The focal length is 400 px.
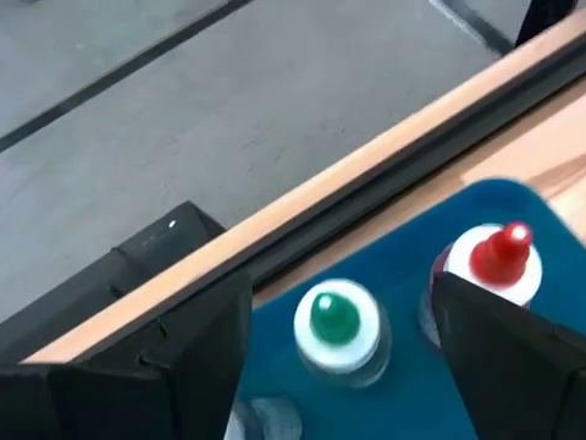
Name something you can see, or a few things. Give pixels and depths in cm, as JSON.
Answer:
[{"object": "green-topped bottle", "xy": [336, 320], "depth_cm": 11.0}, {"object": "black frame rail", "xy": [403, 171], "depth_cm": 22.4}]

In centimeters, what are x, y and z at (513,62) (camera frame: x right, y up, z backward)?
(13.6, 9.6, -23.7)

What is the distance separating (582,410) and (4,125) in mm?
2079

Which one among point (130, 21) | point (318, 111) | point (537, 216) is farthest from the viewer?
point (130, 21)

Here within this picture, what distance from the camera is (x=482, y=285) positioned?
11.1cm

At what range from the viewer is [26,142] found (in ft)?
5.245

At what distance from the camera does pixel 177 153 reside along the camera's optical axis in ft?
4.557

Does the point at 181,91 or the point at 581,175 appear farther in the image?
the point at 181,91

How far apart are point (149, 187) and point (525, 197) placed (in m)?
1.340

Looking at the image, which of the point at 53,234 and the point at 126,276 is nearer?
the point at 126,276

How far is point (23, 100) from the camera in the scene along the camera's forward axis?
5.604 feet

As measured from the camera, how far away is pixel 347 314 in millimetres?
111

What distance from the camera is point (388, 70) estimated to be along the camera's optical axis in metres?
1.319

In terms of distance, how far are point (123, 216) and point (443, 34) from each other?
4.072 ft

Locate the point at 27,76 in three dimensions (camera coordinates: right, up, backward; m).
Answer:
(-1.155, 0.625, -1.764)

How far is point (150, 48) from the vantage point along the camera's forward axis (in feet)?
5.392

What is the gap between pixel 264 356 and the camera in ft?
0.655

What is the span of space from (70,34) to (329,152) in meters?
1.390
